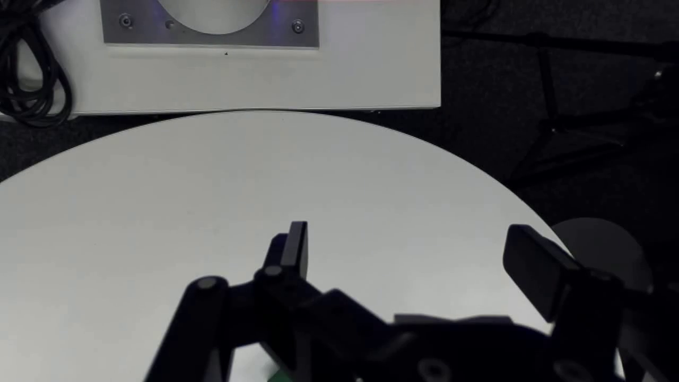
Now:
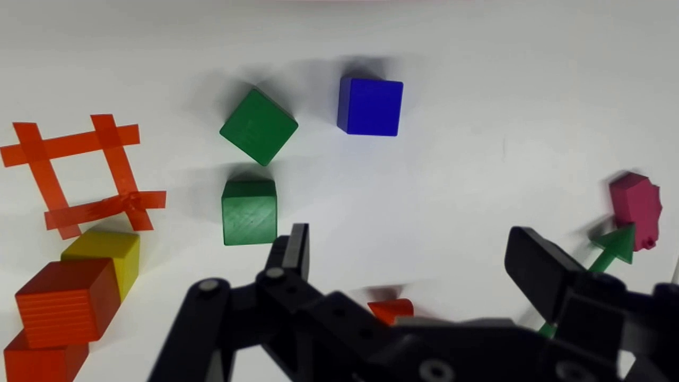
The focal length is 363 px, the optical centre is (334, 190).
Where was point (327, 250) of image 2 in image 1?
out of view
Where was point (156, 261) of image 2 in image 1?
out of view
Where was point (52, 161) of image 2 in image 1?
out of view
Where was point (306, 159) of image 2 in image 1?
out of view
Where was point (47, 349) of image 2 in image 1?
out of view
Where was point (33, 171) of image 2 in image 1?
out of view
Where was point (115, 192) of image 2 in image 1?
out of view
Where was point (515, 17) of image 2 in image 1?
[475, 307]
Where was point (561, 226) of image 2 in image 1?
out of view
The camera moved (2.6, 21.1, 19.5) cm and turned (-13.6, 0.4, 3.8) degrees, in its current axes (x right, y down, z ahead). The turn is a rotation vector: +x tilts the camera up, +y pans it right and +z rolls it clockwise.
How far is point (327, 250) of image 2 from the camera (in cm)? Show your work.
In image 1: out of view, so can't triangulate
Estimated depth ≈ 41.9 cm
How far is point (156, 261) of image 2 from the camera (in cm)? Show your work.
In image 1: out of view, so can't triangulate
Estimated depth ≈ 38.3 cm
